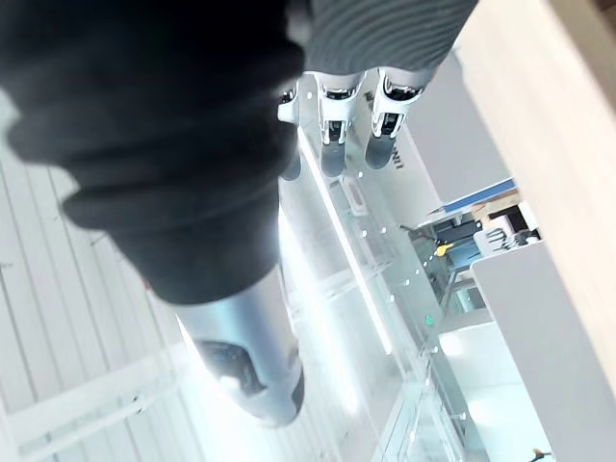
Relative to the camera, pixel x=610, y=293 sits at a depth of 23.6 centimetres.
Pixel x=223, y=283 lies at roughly 6.2 centimetres from the camera.
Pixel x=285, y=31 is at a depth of 5.1 centimetres.
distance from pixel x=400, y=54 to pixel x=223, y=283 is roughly 6.7 centimetres
